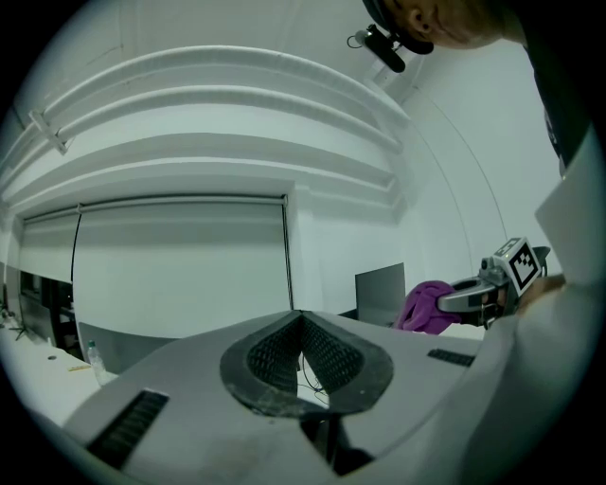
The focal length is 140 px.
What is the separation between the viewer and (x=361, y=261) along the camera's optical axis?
3.068 ft

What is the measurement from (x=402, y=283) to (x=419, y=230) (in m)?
0.55

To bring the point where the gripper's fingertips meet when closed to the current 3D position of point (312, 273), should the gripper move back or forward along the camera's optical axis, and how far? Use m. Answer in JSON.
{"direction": "forward", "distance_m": 0.639}

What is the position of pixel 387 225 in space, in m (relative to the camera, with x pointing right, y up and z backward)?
(0.762, 0.134, -1.147)

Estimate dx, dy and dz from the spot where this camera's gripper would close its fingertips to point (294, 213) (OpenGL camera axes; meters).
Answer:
(-0.049, 0.222, -0.752)

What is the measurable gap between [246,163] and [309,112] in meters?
0.46

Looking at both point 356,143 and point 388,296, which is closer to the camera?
point 388,296

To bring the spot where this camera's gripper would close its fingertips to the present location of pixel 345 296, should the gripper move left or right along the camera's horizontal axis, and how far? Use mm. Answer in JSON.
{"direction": "right", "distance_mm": 261}

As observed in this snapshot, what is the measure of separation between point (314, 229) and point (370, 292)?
0.45m

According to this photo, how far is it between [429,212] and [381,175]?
0.55 metres

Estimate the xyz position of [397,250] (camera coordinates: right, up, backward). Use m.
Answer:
(0.848, -0.085, -1.126)

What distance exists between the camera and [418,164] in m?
1.00

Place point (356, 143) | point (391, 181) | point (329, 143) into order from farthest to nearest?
point (391, 181)
point (356, 143)
point (329, 143)

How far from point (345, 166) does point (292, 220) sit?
644mm

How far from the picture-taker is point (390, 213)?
1.21m

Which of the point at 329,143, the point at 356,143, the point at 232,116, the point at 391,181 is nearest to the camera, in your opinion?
the point at 232,116

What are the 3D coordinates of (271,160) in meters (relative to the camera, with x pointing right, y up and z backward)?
(-0.199, 0.530, -0.854)

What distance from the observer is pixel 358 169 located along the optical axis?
3.557 ft

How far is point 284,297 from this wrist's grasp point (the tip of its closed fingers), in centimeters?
83.8

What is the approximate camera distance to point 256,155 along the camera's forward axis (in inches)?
32.19

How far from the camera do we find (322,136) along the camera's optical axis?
3.015 ft

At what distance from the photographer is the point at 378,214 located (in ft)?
3.70

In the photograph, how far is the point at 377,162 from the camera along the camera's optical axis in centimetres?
112.3

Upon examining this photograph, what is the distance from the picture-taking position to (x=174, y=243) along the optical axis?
0.70m

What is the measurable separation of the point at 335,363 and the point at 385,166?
1.58 metres

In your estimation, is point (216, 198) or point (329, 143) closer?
point (216, 198)

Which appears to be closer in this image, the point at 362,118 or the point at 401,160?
the point at 401,160
